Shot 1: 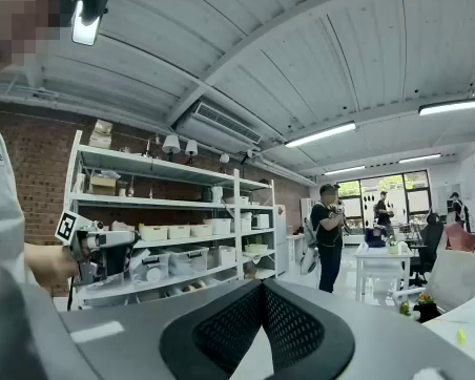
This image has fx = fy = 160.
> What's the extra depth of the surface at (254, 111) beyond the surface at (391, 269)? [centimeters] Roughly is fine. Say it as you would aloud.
One hundred thirty-five centimetres
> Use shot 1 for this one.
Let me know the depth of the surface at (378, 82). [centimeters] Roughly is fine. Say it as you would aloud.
One hundred forty centimetres
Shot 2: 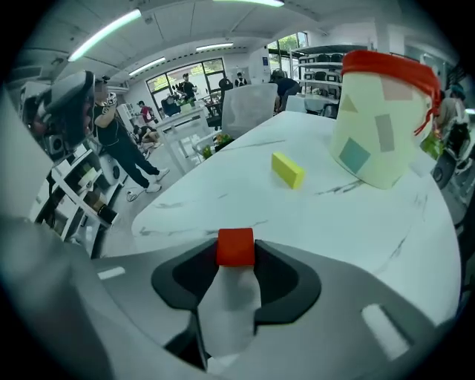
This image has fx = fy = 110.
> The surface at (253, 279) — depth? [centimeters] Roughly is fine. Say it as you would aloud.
Nine centimetres
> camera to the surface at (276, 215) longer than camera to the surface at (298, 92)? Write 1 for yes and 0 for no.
0
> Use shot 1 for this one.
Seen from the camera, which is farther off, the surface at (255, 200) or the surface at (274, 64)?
The surface at (255, 200)
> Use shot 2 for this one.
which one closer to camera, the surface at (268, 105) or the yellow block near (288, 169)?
The yellow block near (288, 169)
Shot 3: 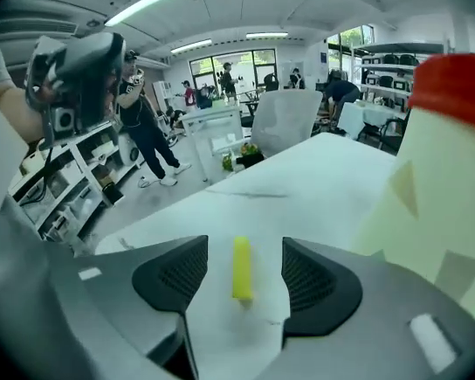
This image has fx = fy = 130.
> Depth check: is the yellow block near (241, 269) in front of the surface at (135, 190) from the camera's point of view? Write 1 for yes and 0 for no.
1
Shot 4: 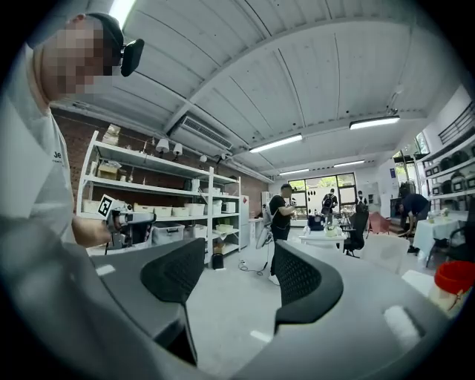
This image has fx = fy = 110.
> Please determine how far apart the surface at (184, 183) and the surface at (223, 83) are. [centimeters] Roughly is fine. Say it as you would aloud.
One hundred seventy-three centimetres
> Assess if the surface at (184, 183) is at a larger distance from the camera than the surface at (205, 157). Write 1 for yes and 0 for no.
0
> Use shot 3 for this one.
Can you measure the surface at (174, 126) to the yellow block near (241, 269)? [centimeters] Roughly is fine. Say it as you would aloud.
Four hundred forty-two centimetres
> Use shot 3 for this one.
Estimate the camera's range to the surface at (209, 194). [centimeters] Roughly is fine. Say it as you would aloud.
Twenty-five centimetres
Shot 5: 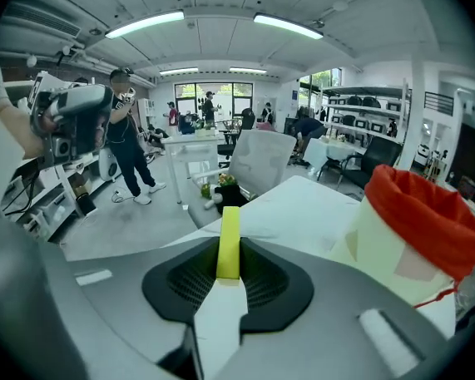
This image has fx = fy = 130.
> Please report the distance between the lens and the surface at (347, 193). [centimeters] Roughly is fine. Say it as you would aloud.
One hundred seventy centimetres
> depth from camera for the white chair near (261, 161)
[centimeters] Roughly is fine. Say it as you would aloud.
Seventy-five centimetres
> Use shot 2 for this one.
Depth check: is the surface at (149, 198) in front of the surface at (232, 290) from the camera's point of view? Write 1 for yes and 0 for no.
0
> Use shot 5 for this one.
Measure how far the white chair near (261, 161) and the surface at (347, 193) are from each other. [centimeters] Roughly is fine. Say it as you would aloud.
One hundred ninety-one centimetres
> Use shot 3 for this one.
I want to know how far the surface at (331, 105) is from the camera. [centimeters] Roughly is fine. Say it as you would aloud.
One hundred eighty-one centimetres
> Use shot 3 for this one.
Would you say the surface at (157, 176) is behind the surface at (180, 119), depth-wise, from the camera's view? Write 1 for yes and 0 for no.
1
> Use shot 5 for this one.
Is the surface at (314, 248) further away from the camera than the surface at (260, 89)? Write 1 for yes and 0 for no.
0
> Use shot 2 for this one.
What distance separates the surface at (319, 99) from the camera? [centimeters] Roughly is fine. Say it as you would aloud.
One hundred forty-eight centimetres
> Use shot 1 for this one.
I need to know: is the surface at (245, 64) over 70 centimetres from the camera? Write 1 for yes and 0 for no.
1
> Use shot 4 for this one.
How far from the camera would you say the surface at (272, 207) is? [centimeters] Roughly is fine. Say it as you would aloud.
One hundred seventy-eight centimetres
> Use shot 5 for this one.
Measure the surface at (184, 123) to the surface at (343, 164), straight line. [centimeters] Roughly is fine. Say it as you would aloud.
Two hundred seventy-eight centimetres
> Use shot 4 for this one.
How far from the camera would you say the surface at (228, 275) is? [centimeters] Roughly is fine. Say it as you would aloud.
One hundred sixty-six centimetres
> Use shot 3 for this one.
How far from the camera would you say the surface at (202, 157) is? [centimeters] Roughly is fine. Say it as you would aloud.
Two hundred twenty centimetres
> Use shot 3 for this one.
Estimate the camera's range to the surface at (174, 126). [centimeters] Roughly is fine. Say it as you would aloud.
Three hundred fifty-five centimetres
